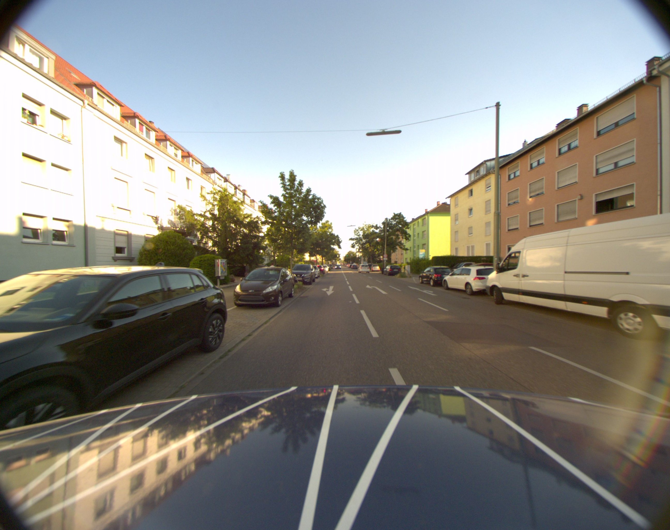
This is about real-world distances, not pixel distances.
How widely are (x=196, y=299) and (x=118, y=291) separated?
129 cm

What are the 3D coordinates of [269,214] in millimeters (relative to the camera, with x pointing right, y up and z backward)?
(-3687, 2923, -12909)

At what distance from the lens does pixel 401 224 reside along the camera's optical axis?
36447mm

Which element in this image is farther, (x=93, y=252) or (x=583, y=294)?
(x=93, y=252)

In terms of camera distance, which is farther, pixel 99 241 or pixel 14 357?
pixel 99 241

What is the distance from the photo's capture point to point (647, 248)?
15.8 feet

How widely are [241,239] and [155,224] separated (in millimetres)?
6418

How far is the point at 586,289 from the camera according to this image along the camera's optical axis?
19.5 feet

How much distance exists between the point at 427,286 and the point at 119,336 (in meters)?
18.2

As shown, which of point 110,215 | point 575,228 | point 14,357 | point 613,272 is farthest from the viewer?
point 575,228

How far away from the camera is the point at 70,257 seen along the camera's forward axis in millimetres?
12652

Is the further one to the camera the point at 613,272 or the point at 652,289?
the point at 613,272

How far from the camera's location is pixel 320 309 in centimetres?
900

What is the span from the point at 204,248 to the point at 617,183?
3173 cm

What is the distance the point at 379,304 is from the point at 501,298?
463 cm

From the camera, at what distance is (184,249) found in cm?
1650

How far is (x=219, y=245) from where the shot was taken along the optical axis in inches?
755

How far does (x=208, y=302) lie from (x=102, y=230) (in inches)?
634

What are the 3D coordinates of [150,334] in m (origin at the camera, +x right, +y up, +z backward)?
(-2.25, -0.81, -2.84)

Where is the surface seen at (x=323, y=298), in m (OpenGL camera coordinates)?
(-0.63, -1.54, -11.91)

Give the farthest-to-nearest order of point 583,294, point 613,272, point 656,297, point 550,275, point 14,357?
point 550,275 → point 583,294 → point 613,272 → point 656,297 → point 14,357

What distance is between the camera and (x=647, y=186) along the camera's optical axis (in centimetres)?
1399

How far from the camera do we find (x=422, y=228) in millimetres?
51770
